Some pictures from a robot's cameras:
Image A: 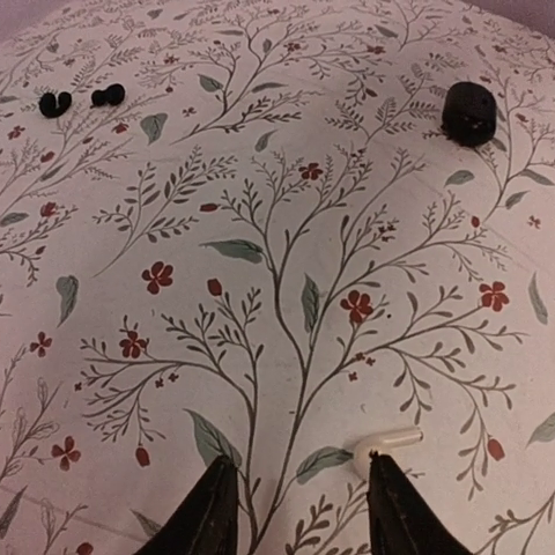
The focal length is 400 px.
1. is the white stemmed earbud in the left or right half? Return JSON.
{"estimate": "right"}
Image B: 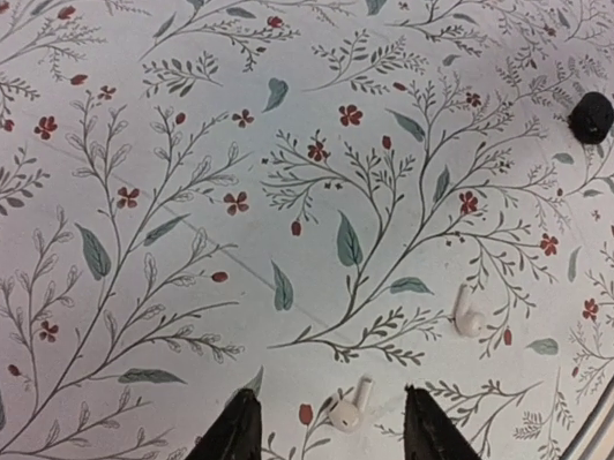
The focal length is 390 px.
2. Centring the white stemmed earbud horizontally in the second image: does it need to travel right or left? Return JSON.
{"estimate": "left"}
